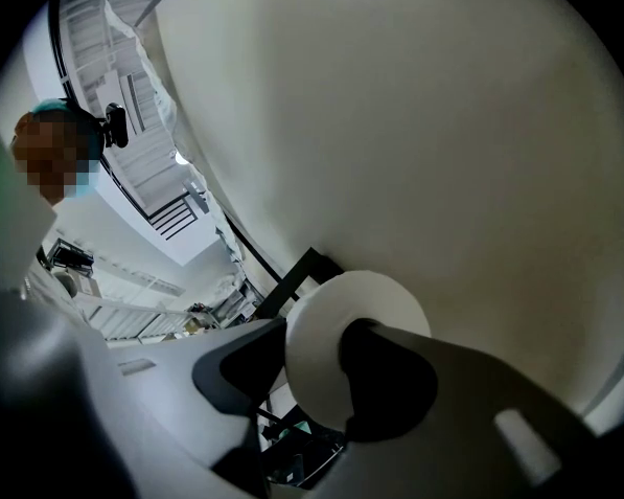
Q: So which is further, pixel 357,165 or pixel 223,274? Answer in JSON.
A: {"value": "pixel 223,274"}
Q: Can you estimate how far pixel 315,341 is from pixel 234,161? Use cm. Answer in JSON.
A: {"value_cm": 22.5}
Q: Measure how far pixel 223,274 and pixel 357,165 are from each other. Use cm. Answer in JSON.
A: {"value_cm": 373.1}
Q: Looking at this photo, is pixel 234,161 farther from the camera than pixel 419,229? Answer in JSON.
A: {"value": true}
Q: the depth at pixel 336,129? Use cm. Answer in JSON.
A: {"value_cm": 6.0}
Q: Report the depth value at pixel 438,290. Use cm. Answer in JSON.
A: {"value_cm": 8.3}
Q: What is the depth value of pixel 315,341? Use cm. Answer in JSON.
A: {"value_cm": 8.1}
Q: Estimate how far pixel 419,229 lies from pixel 336,129 in the physical scene. Use cm. Answer in JSON.
A: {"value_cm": 6.1}
